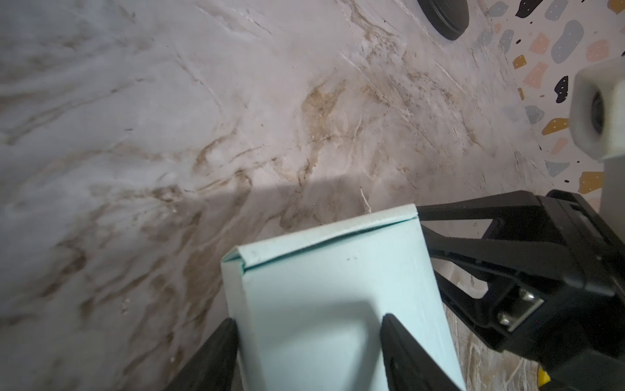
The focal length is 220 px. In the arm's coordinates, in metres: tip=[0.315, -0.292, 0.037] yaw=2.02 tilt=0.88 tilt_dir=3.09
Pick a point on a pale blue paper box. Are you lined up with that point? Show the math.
Pale blue paper box: pixel (313, 285)
Where the gripper would land, going straight down: (306, 333)
Gap right in the picture ≈ -0.006 m (as if seen from straight overhead; perspective puts the point's pixel right of the landing spot)
Gap up in the picture ≈ 0.018 m
Picture right, in the arm's axes = (cos(yaw), sin(yaw)) = (cos(2.02), sin(2.02)) = (-0.434, 0.901)
Picture up, in the arm's axes = (-sin(yaw), cos(yaw)) = (-0.901, -0.434)
Move = gap right × picture right + gap up × picture up = -0.006 × (-0.434, 0.901) + 0.018 × (-0.901, -0.434) = (-0.014, -0.013) m
Target = tip + move = (0.315, -0.292) + (-0.014, -0.013) = (0.301, -0.305) m
Length of the move = √((-0.014)² + (-0.013)²) = 0.019 m
Lined up (within 0.02 m)? 0.019 < 0.02, so yes
